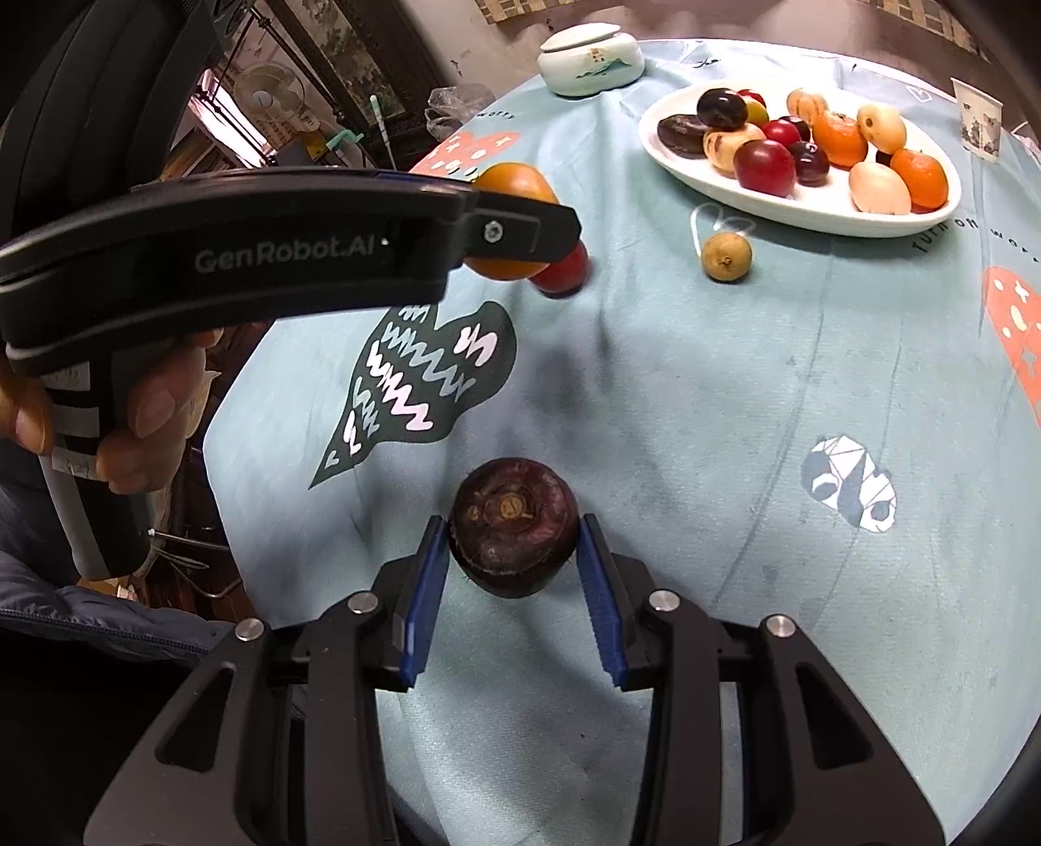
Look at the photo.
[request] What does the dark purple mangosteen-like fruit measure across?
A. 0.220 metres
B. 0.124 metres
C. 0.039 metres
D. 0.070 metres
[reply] C
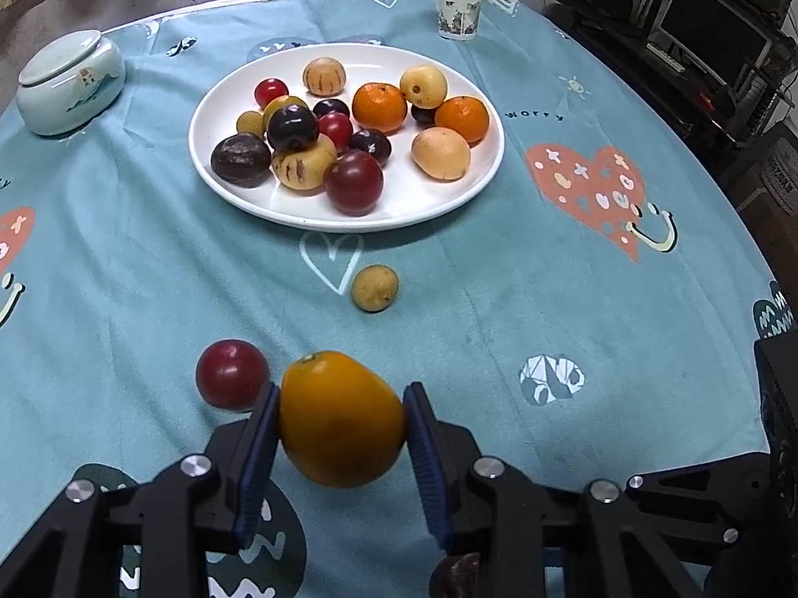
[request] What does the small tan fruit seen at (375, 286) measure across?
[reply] 0.027 metres
